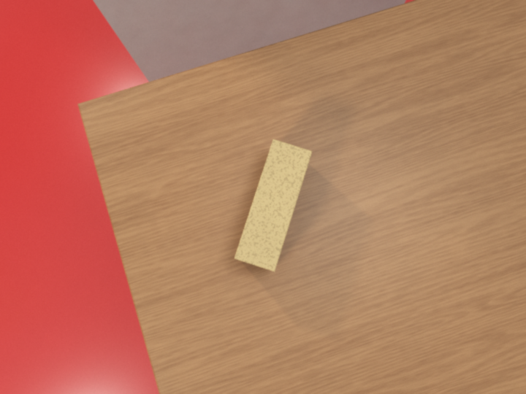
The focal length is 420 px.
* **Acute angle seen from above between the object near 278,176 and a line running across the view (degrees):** 72
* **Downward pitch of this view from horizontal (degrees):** 83
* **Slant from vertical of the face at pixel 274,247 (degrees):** 90
